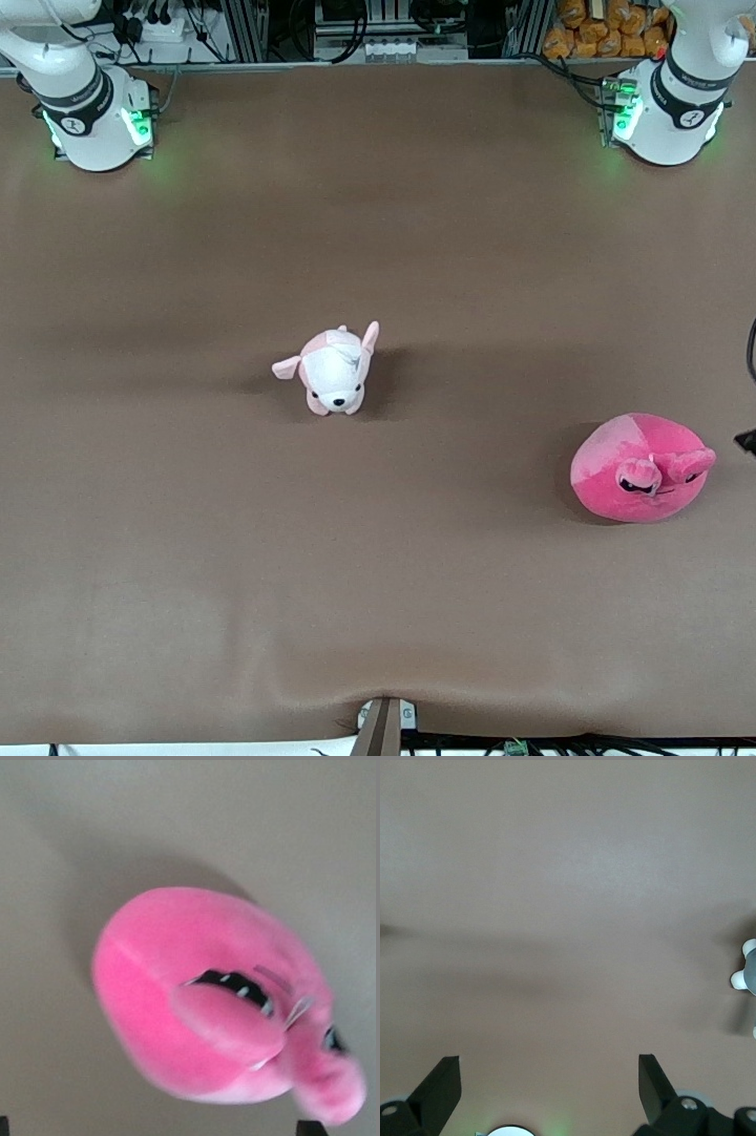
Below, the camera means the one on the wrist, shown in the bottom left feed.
How far does pixel [4, 816] lie from the point of view of this shot? About 38.5 centimetres.
What margin of depth does pixel [289, 1126] have over pixel [56, 843]? Pixel [289, 1126] is 6.2 centimetres farther back.
How far apart are pixel [69, 968] and pixel [4, 816] in real space, point to point? I'd say 13.2 centimetres.
need distance pixel [329, 834] to pixel [258, 882] I'd say 6.7 centimetres.
I want to know how far pixel [329, 834] is from the camera. The depth is 39.2 centimetres.
How far from the camera would you say pixel [69, 968] is? About 40.9 centimetres from the camera.
